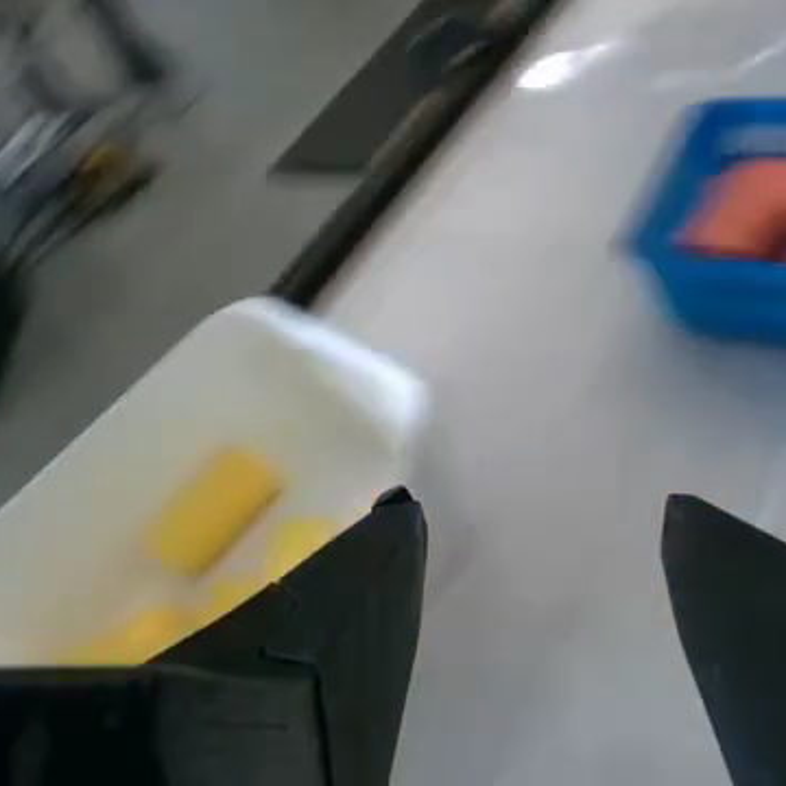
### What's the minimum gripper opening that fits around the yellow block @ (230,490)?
3.3cm

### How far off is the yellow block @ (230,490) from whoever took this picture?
33.0cm

